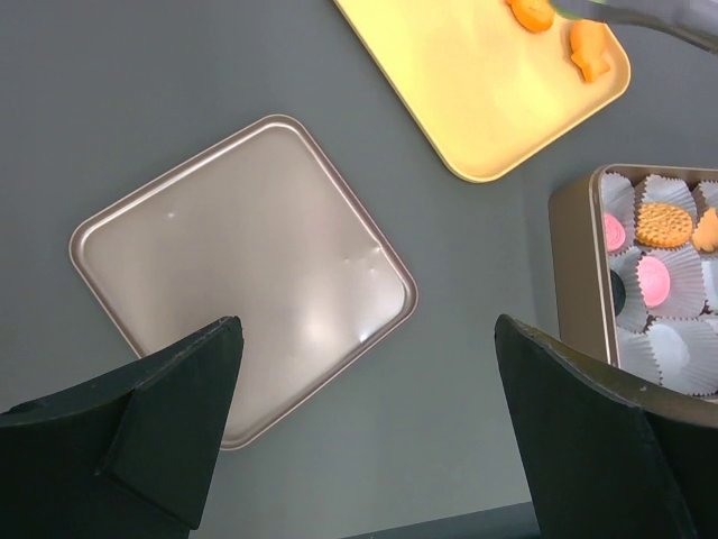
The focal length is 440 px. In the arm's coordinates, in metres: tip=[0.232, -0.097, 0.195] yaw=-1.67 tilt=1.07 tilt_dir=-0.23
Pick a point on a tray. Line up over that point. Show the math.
Tray: pixel (252, 230)
Going straight down, the gripper lands at: (314, 341)
Gap right in the picture: about -0.047 m
Gap up in the picture: about 0.081 m
Picture right, in the arm's axes = (cos(yaw), sin(yaw)) = (cos(-1.67), sin(-1.67)) = (-0.099, -0.995)
Picture up, in the arm's axes = (-sin(yaw), cos(yaw)) = (0.995, -0.099)
Move = gap right * picture right + gap up * picture up = -0.047 * (-0.099, -0.995) + 0.081 * (0.995, -0.099) = (0.085, 0.039) m
Target = tip + move = (0.232, -0.097) + (0.085, 0.039) = (0.317, -0.058) m
Length of the move = sqrt(0.085^2 + 0.039^2) = 0.094 m
Lined up already (within 0.02 m)? 0.094 >= 0.02, so no
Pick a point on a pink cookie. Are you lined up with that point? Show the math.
Pink cookie: pixel (654, 277)
Going straight down, the gripper lands at: (314, 341)
Gap right in the picture: about 0.279 m
Gap up in the picture: about 0.051 m
Picture right, in the arm's axes = (cos(yaw), sin(yaw)) = (cos(-1.67), sin(-1.67)) = (-0.099, -0.995)
Picture up, in the arm's axes = (-sin(yaw), cos(yaw)) = (0.995, -0.099)
Move = gap right * picture right + gap up * picture up = 0.279 * (-0.099, -0.995) + 0.051 * (0.995, -0.099) = (0.023, -0.283) m
Target = tip + move = (0.232, -0.097) + (0.023, -0.283) = (0.255, -0.380) m
Length of the move = sqrt(0.023^2 + (-0.283)^2) = 0.284 m
Lined up (within 0.02 m)? 0.284 >= 0.02, so no
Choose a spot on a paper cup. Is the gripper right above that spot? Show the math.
Paper cup: pixel (684, 345)
Going straight down, the gripper lands at: (314, 341)
Gap right in the picture: about 0.304 m
Gap up in the picture: about -0.004 m
Picture right, in the arm's axes = (cos(yaw), sin(yaw)) = (cos(-1.67), sin(-1.67)) = (-0.099, -0.995)
Picture up, in the arm's axes = (-sin(yaw), cos(yaw)) = (0.995, -0.099)
Move = gap right * picture right + gap up * picture up = 0.304 * (-0.099, -0.995) + (-0.004) * (0.995, -0.099) = (-0.034, -0.302) m
Target = tip + move = (0.232, -0.097) + (-0.034, -0.302) = (0.198, -0.399) m
Length of the move = sqrt((-0.034)^2 + (-0.302)^2) = 0.304 m
Lined up (within 0.02 m)? 0.304 >= 0.02, so no
